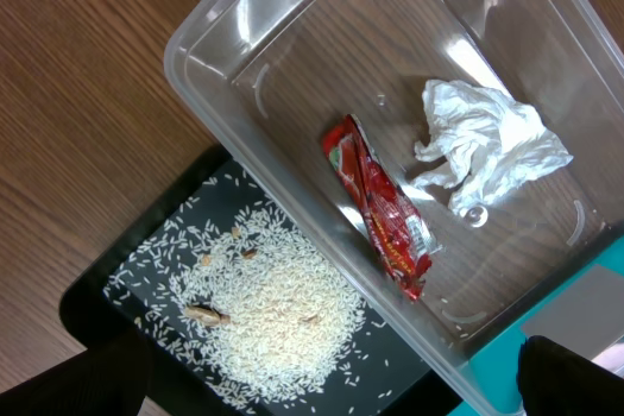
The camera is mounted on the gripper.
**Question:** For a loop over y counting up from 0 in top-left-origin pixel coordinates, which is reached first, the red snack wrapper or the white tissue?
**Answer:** The white tissue.

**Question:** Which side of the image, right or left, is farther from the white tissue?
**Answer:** Left.

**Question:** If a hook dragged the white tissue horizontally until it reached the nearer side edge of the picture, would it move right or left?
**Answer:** Right.

